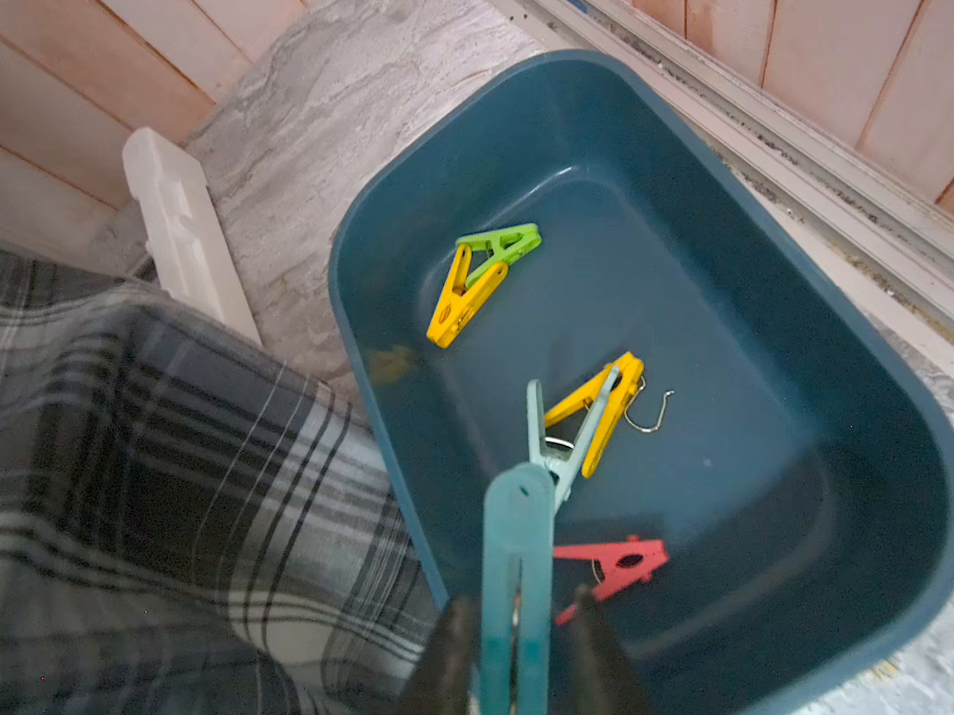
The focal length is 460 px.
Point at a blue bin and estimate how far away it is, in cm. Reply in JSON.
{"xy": [952, 507], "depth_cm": 12.5}
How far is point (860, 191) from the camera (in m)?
0.246
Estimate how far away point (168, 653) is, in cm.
13.1
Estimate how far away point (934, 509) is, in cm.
13.3
